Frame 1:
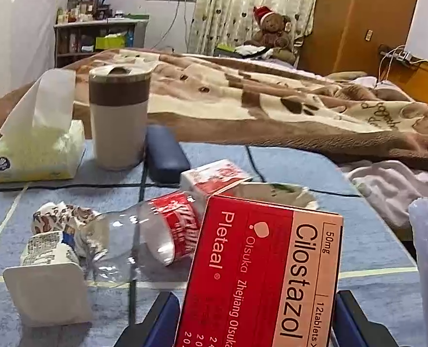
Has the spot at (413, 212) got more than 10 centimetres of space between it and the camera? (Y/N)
Y
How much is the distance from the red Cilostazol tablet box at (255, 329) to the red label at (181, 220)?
15.6 centimetres
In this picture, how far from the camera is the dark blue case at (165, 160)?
39.7 centimetres
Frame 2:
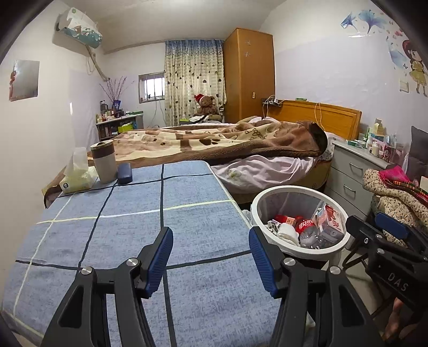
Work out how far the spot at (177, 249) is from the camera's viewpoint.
25.6 centimetres
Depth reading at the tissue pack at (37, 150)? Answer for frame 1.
34.4 centimetres
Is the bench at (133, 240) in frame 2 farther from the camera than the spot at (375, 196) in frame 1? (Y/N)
N
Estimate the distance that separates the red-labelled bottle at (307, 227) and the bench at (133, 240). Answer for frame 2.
37.1 centimetres
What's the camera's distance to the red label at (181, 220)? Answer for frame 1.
24.6 centimetres
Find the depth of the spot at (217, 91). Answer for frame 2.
246.8 centimetres
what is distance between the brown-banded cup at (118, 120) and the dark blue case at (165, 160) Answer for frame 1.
8.3 centimetres
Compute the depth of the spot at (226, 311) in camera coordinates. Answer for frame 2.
15.8 centimetres
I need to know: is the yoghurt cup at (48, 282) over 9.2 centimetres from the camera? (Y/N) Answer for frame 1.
Y
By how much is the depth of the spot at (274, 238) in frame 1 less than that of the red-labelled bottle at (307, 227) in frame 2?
21.4 centimetres
